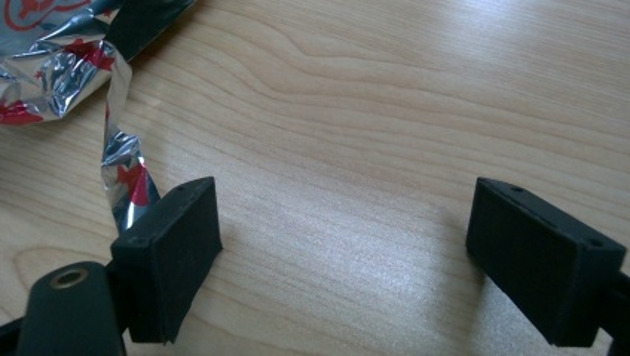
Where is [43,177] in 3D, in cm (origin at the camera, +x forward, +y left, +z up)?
(11.5, 9.7, 0.0)

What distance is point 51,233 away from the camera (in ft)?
0.342

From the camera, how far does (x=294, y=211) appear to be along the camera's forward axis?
109 millimetres

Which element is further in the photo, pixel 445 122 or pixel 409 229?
pixel 445 122

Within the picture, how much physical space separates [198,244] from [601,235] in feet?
0.276

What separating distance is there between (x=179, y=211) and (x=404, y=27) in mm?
135

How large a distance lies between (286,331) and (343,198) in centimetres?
4.5

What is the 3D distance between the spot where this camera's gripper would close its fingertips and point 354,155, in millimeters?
17

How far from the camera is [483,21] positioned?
6.07 inches

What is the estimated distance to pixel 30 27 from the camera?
127 millimetres

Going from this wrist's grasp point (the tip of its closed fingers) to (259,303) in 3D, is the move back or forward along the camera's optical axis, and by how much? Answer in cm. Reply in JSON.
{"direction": "back", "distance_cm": 1.8}

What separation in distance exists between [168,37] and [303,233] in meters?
0.116

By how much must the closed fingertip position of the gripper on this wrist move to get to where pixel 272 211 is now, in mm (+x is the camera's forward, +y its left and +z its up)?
(-4, 23, -5)

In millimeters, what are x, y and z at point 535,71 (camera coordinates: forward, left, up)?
(138, -95, 46)

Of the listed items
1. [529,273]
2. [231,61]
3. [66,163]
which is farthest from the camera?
[231,61]

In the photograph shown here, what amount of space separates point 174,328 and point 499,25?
17.8 centimetres

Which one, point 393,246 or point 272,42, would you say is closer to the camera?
point 393,246

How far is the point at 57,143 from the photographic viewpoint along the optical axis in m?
0.122

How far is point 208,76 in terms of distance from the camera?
0.453 feet

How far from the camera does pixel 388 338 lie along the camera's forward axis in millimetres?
90

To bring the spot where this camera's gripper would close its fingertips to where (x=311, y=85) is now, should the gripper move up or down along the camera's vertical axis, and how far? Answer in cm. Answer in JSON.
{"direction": "up", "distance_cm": 4.5}

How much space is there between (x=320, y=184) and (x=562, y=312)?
7.3cm

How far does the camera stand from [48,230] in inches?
4.13

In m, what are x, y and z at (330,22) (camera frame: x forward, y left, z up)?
(0.155, -0.008, 0.074)

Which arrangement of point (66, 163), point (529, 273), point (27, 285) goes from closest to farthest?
point (529, 273), point (27, 285), point (66, 163)

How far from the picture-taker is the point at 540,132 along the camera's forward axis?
12.3 centimetres

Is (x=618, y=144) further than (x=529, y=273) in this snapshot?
Yes
